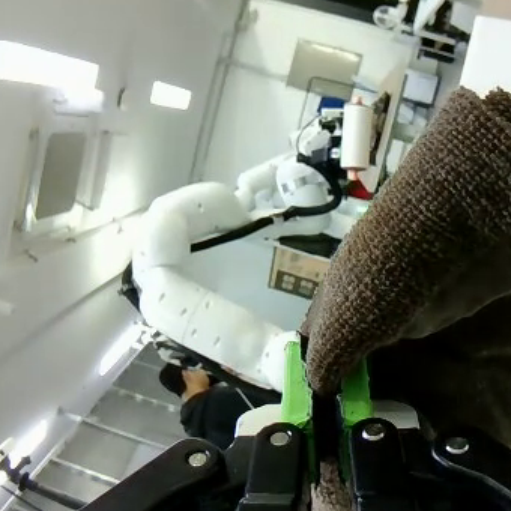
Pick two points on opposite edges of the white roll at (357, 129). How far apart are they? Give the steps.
Real span ≈ 10.7 cm
Edge pixels: (354, 169), (359, 103)
Span in pixels = sqrt((359 - 354)^2 + (169 - 103)^2) = 66 px
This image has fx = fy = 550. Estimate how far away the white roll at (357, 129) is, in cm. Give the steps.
Depth = focal length * real span / span in pixels = 550 * 10.7 / 66 = 89.2 cm
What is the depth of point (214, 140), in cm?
610.3
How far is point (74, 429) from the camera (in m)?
3.682
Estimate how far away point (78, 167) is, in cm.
329.2
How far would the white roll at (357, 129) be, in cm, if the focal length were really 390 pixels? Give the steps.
Depth = focal length * real span / span in pixels = 390 * 10.7 / 66 = 63.2 cm
